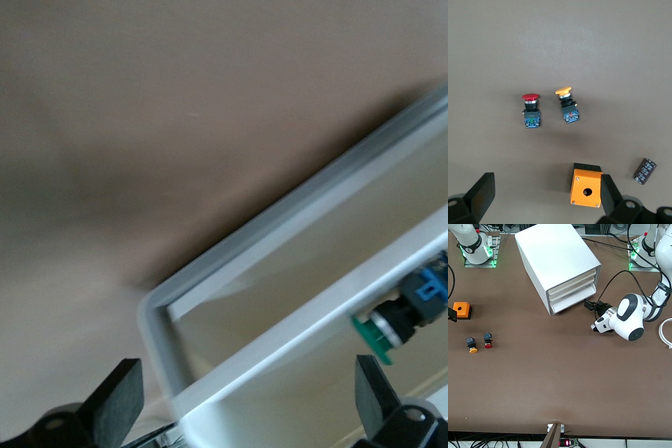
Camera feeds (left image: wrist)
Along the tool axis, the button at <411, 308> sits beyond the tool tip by 60 mm.
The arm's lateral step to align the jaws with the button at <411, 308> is 95 mm right.
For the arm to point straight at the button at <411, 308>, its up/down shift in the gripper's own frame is 7 mm up.
